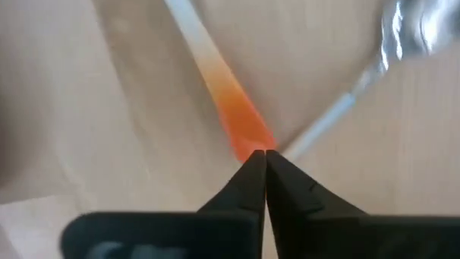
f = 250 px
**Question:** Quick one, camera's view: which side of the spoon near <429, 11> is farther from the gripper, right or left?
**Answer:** right

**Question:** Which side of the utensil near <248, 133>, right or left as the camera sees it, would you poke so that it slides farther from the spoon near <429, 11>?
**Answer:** right

